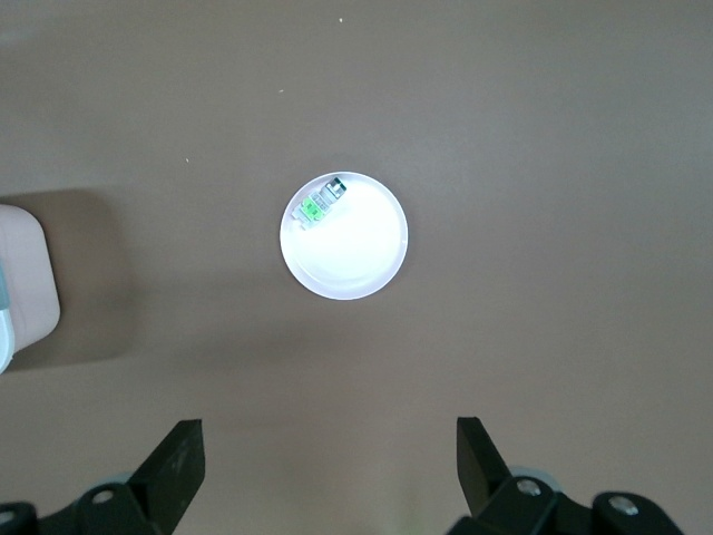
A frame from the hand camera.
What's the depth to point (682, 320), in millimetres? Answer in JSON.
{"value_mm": 672}
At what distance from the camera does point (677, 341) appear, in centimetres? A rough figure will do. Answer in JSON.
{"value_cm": 68}
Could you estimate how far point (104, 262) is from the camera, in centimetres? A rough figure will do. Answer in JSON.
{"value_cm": 64}
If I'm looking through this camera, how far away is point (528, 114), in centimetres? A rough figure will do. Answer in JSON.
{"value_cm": 62}
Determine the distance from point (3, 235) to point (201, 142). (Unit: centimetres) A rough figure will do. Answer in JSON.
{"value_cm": 27}
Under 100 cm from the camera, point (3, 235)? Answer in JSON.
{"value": true}
